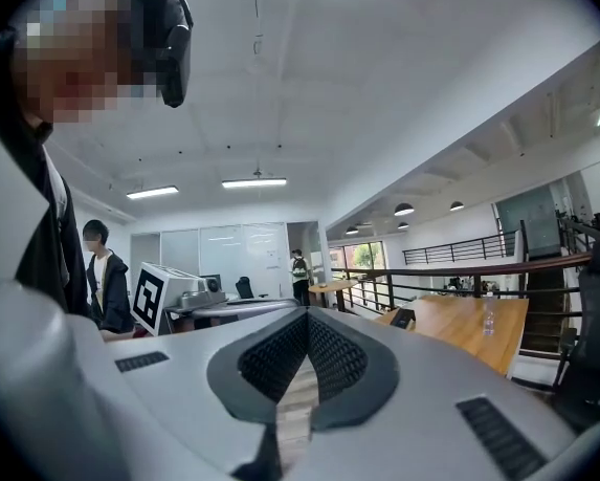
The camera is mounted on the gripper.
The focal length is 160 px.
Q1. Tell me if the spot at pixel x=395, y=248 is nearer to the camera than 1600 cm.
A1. Yes.

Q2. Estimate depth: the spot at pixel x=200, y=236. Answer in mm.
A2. Its depth is about 3422 mm.

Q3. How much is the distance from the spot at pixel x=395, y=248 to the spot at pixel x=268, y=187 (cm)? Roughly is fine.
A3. Roughly 699 cm.

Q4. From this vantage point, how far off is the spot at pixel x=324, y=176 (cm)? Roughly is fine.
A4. Around 395 cm.

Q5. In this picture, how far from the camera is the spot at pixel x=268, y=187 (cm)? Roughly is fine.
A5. I'd estimate 390 cm.

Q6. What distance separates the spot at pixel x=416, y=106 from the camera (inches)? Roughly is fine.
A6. It's roughly 43 in from the lens.

